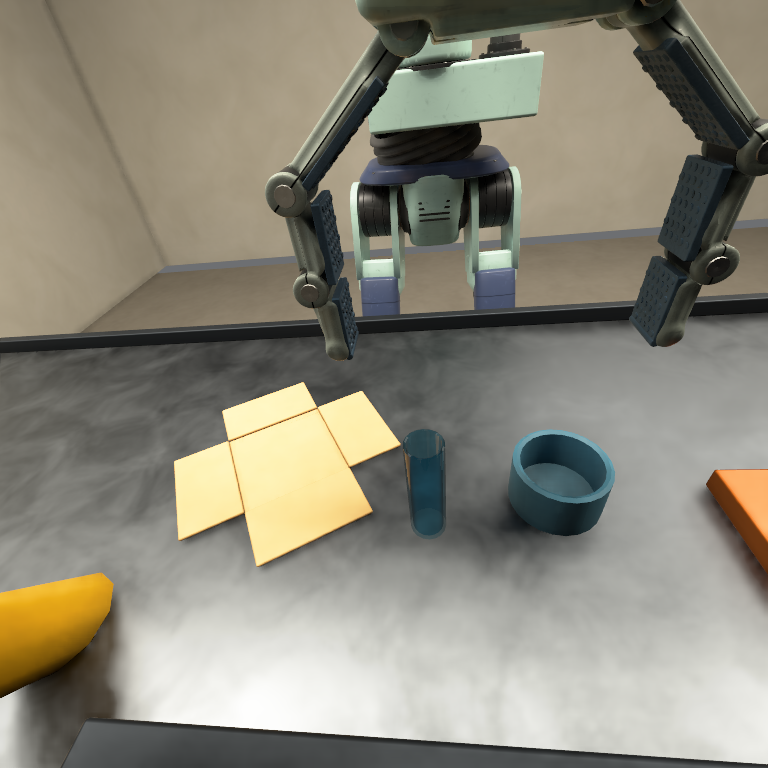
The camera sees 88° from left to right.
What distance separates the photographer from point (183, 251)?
3.168m

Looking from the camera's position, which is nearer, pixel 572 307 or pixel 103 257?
pixel 572 307

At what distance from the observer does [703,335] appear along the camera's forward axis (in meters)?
0.438

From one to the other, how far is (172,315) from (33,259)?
714mm

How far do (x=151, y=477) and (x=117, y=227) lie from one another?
10.298 ft

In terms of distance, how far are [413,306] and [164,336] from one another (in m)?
1.813

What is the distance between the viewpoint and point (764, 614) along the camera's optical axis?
0.225 m

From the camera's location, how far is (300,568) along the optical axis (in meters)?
0.275

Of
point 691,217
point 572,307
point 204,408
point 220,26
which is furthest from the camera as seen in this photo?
point 220,26

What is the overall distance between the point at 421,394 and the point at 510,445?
10.6cm

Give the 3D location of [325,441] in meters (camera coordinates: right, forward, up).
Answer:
(-0.054, 0.366, -0.053)

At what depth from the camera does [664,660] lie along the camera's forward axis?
0.213 metres

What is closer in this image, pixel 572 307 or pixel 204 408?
pixel 204 408

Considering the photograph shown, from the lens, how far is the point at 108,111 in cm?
260.3

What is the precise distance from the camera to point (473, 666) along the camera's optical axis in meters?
0.220

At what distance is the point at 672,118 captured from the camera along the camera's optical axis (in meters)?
2.417

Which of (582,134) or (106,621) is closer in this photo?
(106,621)

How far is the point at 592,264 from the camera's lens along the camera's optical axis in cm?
244.1

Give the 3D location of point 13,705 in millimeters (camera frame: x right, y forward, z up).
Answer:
(-214, 228, -186)

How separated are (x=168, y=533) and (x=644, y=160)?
331.6 cm

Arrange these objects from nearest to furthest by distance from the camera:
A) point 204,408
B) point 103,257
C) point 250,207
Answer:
1. point 204,408
2. point 103,257
3. point 250,207

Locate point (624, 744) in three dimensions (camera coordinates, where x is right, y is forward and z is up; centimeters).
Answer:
(11.5, 19.0, -17.3)

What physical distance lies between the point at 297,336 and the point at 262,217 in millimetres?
2821
